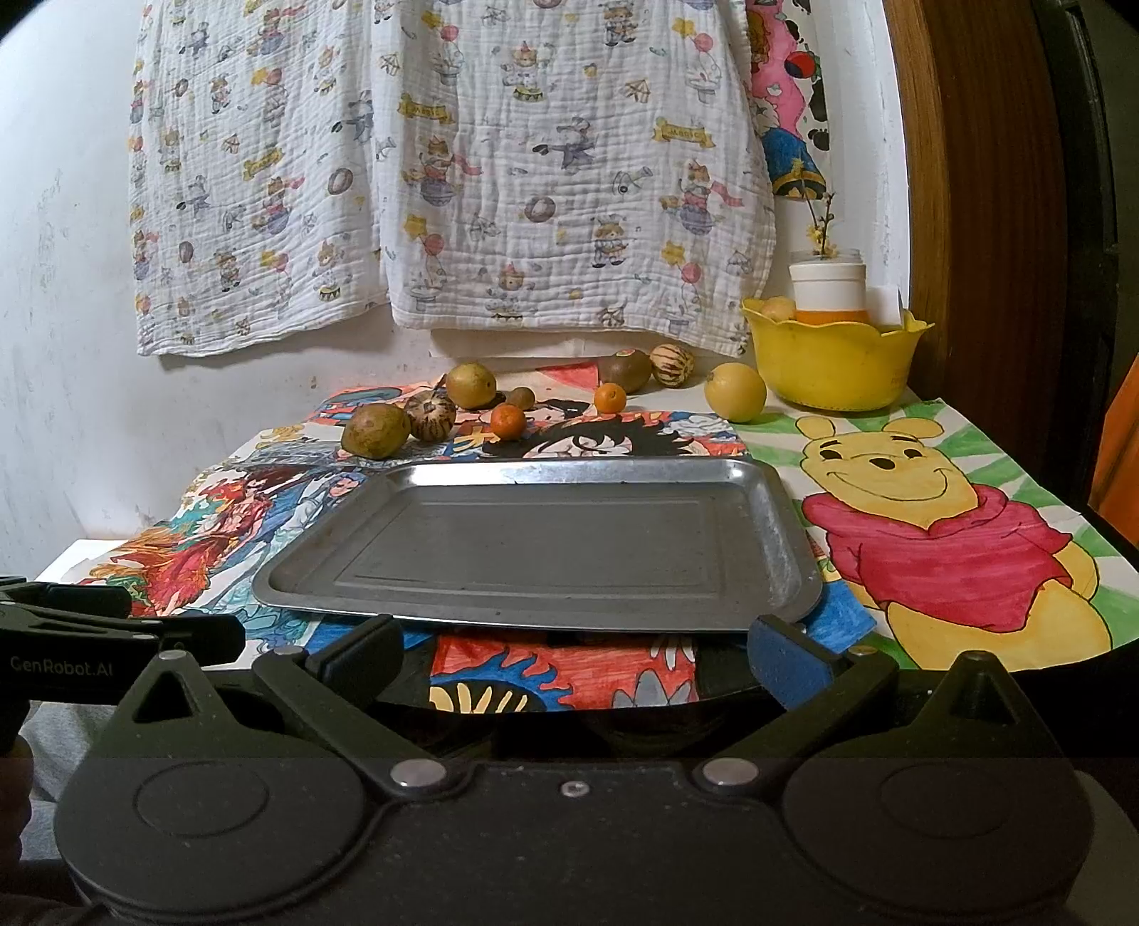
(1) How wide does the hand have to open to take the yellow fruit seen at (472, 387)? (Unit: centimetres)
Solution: Around 5.7 cm.
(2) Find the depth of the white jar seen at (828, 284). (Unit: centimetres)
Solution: Around 45.4 cm.
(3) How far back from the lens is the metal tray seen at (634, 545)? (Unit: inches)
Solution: Around 12.1 in.
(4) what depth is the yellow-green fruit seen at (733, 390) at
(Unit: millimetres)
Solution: Around 470 mm.
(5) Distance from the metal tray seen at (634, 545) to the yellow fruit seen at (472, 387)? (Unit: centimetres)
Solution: Around 33.7 cm.
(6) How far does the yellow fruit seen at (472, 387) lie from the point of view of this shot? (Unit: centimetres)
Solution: Around 57.4 cm.
